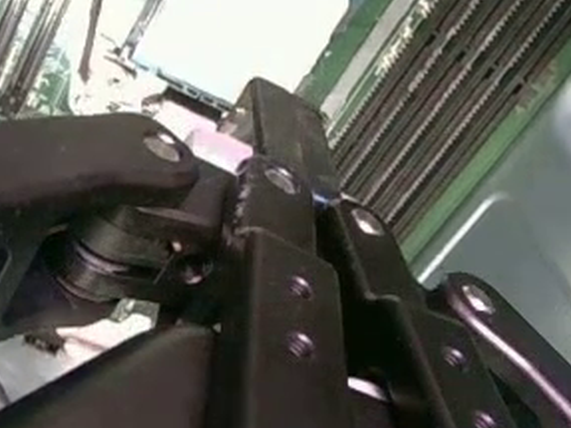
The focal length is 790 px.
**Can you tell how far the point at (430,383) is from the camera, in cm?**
9.0 cm

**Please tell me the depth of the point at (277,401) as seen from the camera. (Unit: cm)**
7.3 cm

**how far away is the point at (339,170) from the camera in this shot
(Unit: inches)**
9.6 in

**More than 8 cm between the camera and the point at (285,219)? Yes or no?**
Yes

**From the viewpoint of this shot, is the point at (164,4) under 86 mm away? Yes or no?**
No

